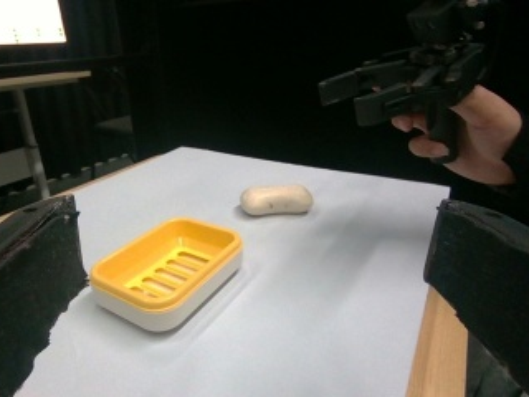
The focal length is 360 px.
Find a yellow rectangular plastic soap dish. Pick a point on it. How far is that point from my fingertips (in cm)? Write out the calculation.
Where the fingertips would meet: pixel (250, 222), depth ~ 11.4 cm
Yellow rectangular plastic soap dish: pixel (154, 280), depth ~ 33.8 cm
Forward = object depth - fingertip depth = 33.8 - 11.4 = 22.4 cm
Right of the fingertips ~ -7.1 cm
Down from the fingertips ~ 6.9 cm
Total distance = sqrt(forward**2 + right**2 + down**2) = sqrt(22.4**2 + (-7.1)**2 + 6.9**2) = 24.5 cm
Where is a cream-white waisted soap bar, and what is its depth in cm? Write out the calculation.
Position in the image: (281, 199)
Opposite edges: (240, 200), (311, 200)
Apparent span = 311 - 240 = 71 px
True span ~ 9.1 cm
Depth = focal length * true span / apparent span = 360 * 9.1 / 71 = 46.1 cm
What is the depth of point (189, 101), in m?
1.121
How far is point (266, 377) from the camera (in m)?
0.247
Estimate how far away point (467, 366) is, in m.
0.271
